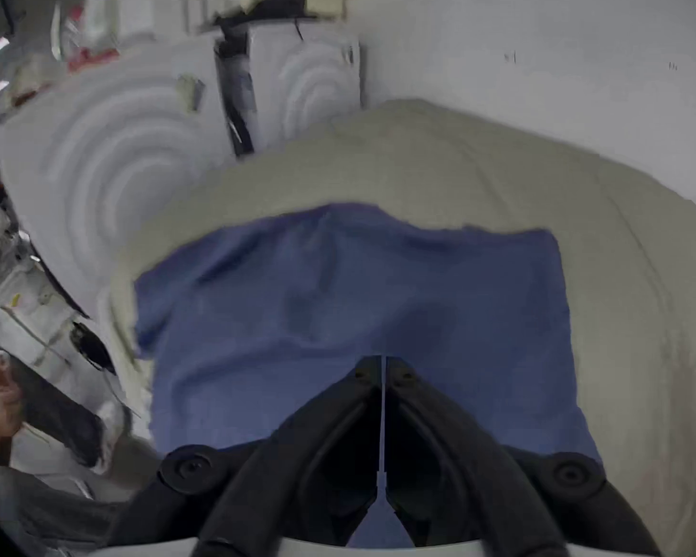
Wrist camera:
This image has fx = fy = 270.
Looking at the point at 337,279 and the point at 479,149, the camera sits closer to the point at 337,279.
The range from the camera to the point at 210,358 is 0.23 meters.
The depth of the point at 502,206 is 0.36 meters.
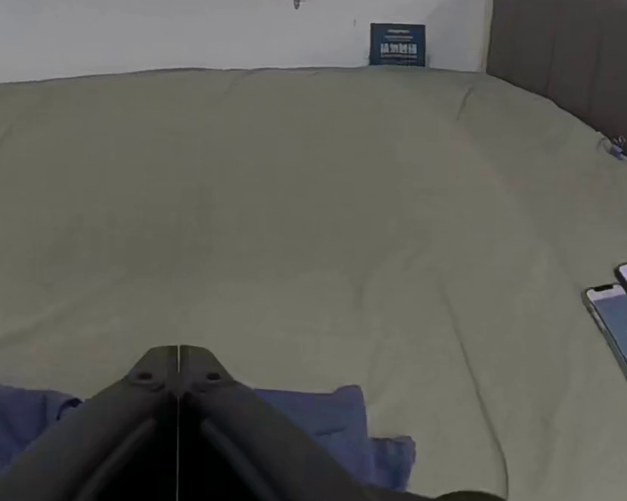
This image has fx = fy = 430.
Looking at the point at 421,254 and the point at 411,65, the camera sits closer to the point at 421,254.
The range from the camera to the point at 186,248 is 0.45 meters.
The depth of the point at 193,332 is 0.37 meters.
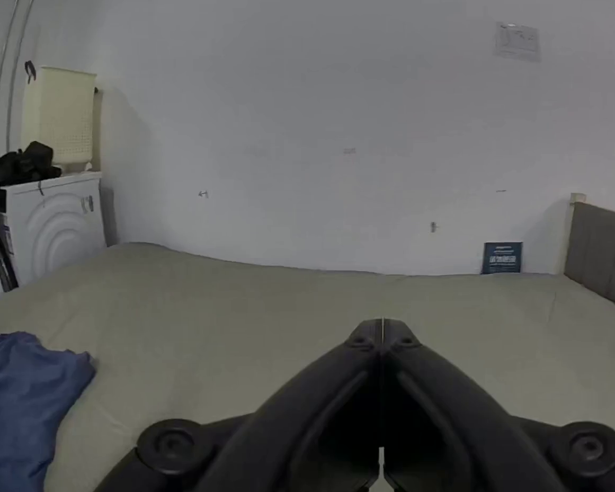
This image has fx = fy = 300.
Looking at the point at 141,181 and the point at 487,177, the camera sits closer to the point at 487,177.
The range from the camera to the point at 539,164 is 0.91 meters.
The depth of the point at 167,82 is 1.18 meters.
